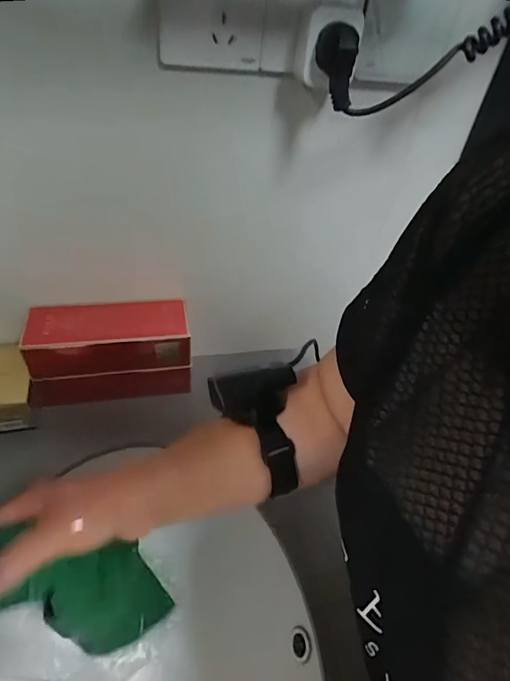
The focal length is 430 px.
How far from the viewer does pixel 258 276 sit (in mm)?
557

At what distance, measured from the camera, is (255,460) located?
14.56 inches

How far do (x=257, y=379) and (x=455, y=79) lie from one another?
35.9 centimetres

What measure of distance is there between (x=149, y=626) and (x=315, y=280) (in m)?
0.469

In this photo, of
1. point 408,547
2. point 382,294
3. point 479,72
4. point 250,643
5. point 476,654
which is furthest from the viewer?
point 250,643

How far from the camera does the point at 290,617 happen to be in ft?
1.795

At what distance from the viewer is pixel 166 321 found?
564mm

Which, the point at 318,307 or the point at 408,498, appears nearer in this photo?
the point at 408,498

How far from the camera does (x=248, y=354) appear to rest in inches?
25.08

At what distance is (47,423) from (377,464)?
396 mm

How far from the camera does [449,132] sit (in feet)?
1.523

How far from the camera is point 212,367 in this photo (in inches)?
24.89

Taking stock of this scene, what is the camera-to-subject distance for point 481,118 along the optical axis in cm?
45.9

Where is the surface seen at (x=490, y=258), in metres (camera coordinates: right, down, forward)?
(0.117, -0.041, 0.215)

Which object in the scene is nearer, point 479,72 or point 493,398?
point 493,398

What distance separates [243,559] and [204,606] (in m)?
0.071

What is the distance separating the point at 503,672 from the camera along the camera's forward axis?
17.0 centimetres

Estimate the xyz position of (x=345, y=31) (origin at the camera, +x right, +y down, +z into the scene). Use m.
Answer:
(0.068, -0.233, 0.325)

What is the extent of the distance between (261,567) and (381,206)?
48.7cm

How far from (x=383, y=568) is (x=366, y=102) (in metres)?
0.360

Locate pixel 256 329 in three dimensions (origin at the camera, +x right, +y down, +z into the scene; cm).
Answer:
(0.2, -1.5, 61.7)

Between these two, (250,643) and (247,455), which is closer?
(247,455)

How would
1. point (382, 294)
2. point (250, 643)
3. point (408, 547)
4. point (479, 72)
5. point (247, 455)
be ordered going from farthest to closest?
point (250, 643) → point (479, 72) → point (247, 455) → point (382, 294) → point (408, 547)
